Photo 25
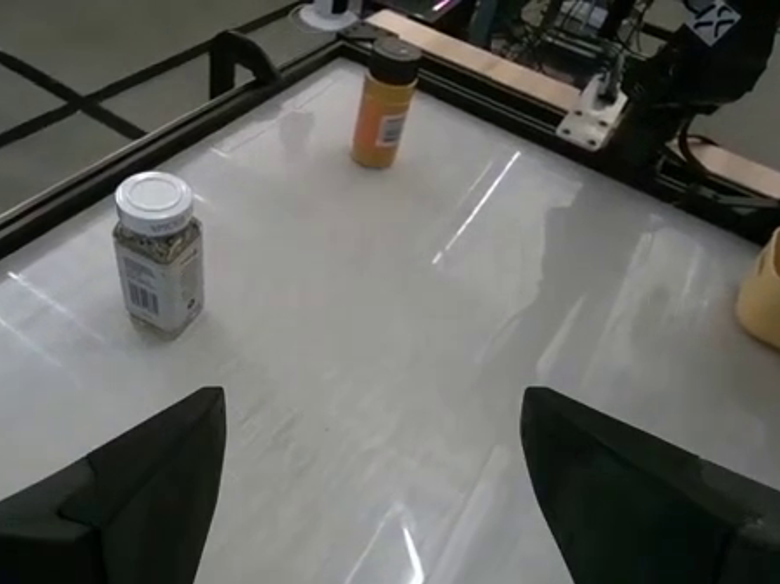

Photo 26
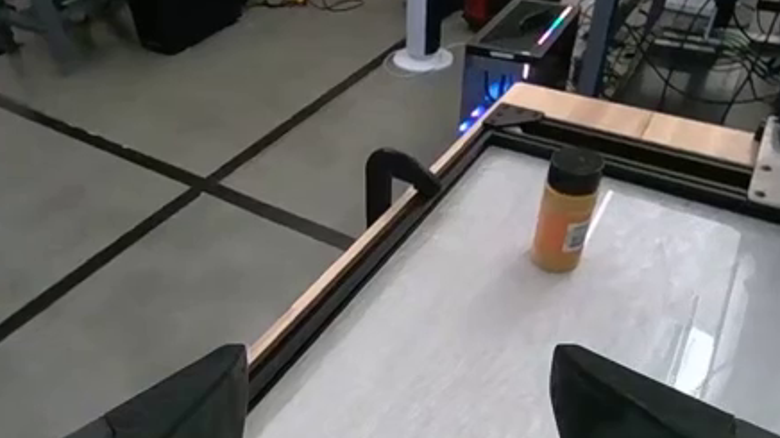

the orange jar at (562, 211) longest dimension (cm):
12
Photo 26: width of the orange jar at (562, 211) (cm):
5
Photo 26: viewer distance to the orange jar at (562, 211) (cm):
51
